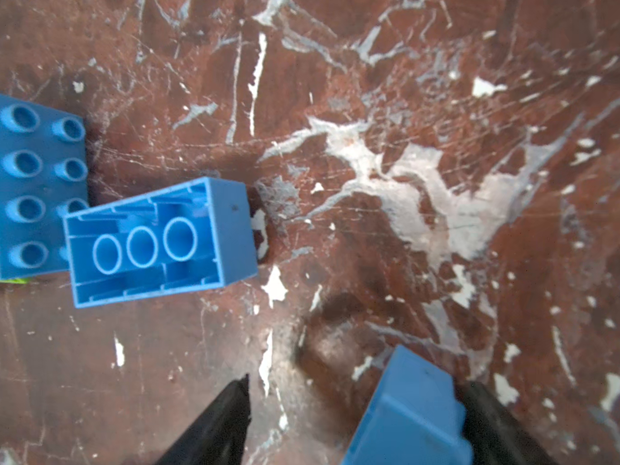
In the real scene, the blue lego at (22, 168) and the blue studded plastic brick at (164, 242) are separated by 7.0 cm, point to point.
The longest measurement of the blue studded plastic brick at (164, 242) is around 6.7 cm.
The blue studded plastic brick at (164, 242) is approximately 3.1 cm in width.
